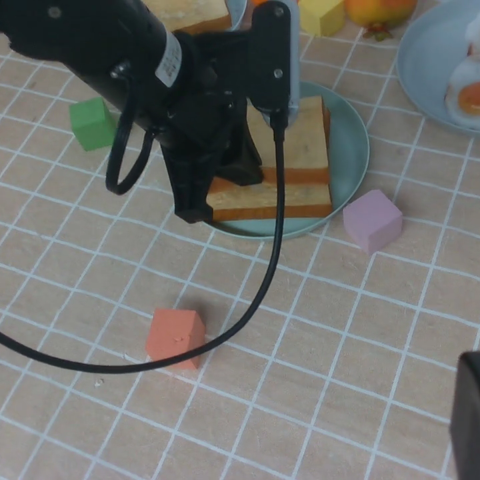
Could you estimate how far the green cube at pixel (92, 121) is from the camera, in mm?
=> ~594 millimetres.
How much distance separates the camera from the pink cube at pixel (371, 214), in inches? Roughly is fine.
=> ~19 inches.
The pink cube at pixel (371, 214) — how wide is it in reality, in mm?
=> ~45 millimetres.
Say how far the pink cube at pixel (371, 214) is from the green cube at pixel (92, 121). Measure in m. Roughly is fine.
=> ~0.29 metres.
